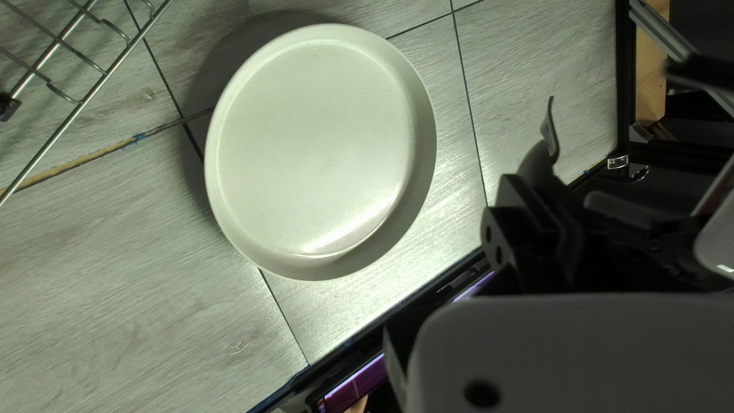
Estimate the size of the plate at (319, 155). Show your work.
True span ≈ 25.0 cm
Edges: (295, 278), (346, 25)
Span in pixels = √((346 - 295)² + (278 - 25)²) = 258 px
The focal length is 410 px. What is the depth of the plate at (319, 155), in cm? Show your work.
Depth = focal length × true span / span in pixels = 410 × 25.0 / 258 = 39.7 cm
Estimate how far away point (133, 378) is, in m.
0.38
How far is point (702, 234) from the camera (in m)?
0.25
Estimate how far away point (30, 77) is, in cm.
28.3
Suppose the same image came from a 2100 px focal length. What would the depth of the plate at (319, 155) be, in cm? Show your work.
Depth = focal length × true span / span in pixels = 2100 × 25.0 / 258 = 203.5 cm
